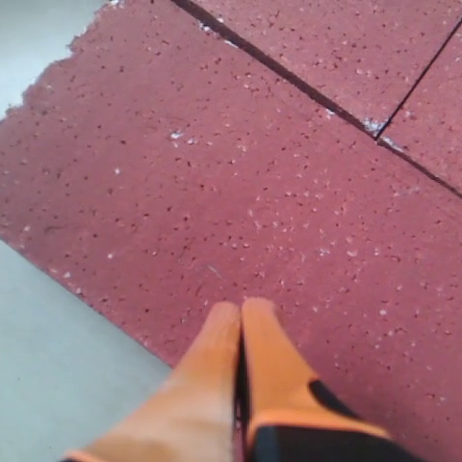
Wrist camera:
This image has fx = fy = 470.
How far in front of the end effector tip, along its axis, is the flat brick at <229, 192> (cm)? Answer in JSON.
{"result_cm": 7.6}
